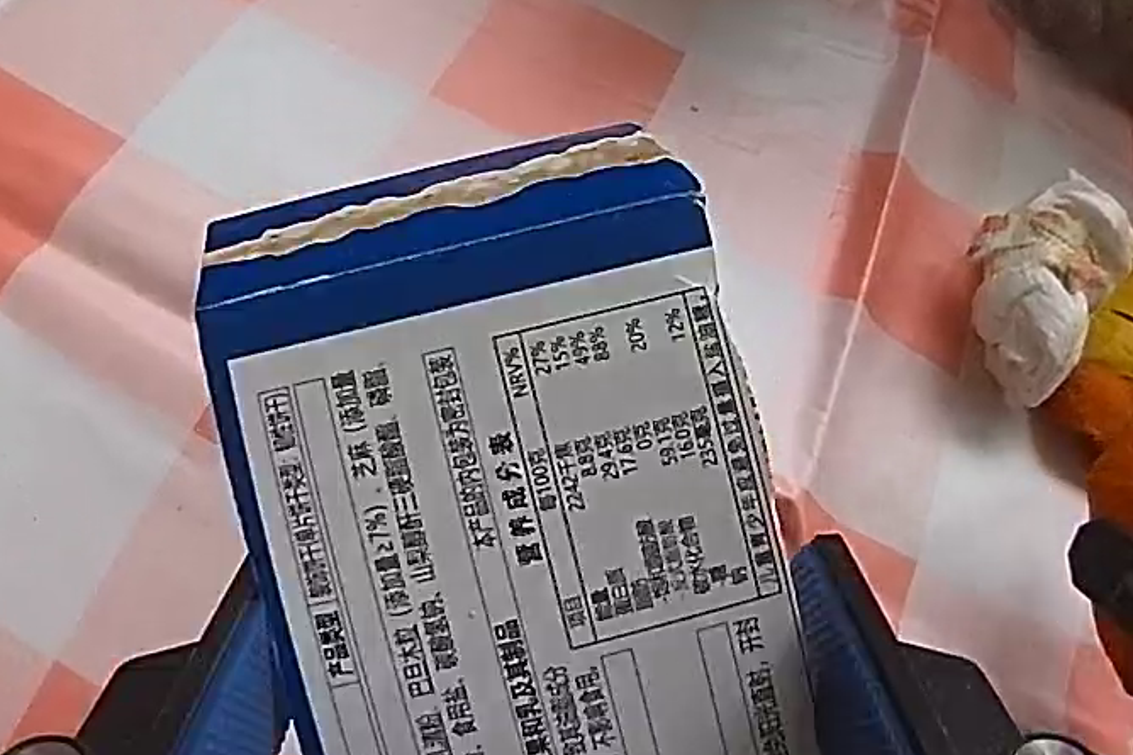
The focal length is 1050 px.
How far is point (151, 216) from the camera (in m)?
0.234
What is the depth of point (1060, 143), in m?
0.330
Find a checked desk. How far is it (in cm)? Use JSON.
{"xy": [29, 236], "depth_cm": 22.3}
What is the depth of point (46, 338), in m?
0.214
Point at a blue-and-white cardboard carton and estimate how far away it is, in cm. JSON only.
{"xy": [530, 626], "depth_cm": 10.4}
